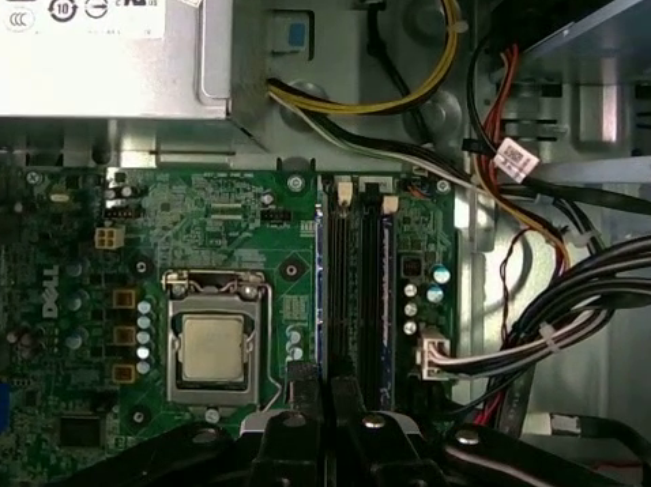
* **the CPU socket longest visible dimension:** 2.6 inches.
* **gripper opening for the CPU socket:** 1.7 inches.
* **range to the CPU socket:** 10.3 inches.
